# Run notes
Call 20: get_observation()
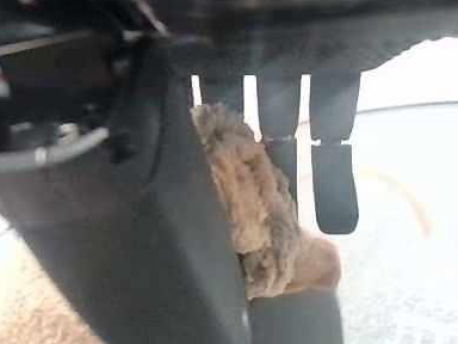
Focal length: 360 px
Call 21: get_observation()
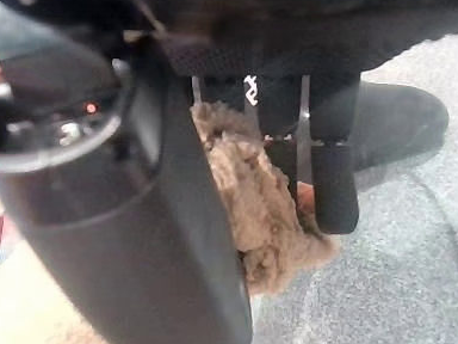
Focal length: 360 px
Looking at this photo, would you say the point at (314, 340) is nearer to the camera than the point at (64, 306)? No.
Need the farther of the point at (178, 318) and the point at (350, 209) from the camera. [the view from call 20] The point at (350, 209).
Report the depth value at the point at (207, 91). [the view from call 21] 11 cm.
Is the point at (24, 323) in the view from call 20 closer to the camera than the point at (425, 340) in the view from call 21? Yes.
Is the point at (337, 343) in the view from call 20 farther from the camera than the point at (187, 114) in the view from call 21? Yes.
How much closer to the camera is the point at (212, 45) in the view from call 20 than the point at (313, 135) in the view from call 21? 5 cm.
